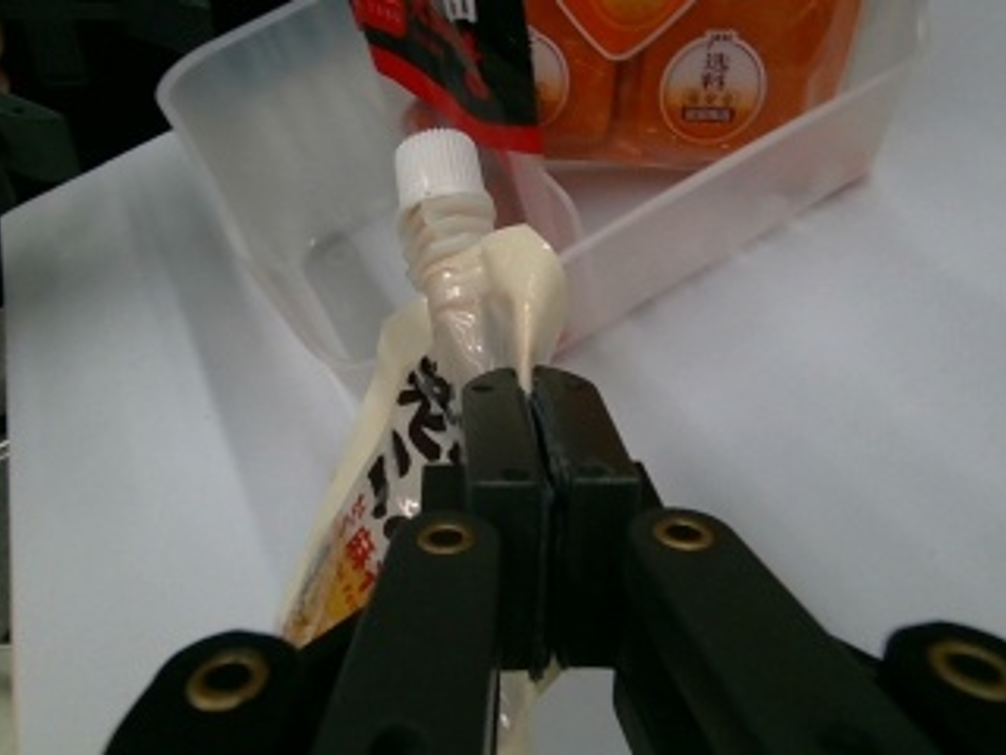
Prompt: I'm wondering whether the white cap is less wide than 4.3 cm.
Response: yes

